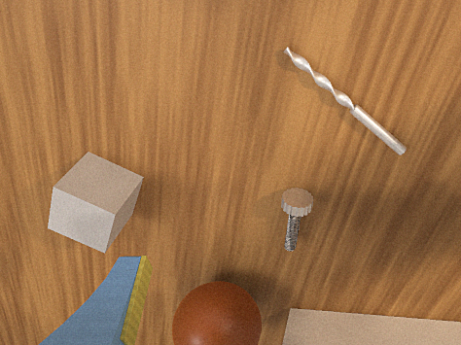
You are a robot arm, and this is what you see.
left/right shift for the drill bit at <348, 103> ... right by 0.013 metres
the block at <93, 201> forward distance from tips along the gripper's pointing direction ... 0.040 metres
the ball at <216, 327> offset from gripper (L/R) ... left by 0.036 metres
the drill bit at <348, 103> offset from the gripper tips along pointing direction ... 0.052 metres
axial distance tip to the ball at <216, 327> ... 0.012 metres
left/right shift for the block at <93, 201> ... left by 0.078 metres
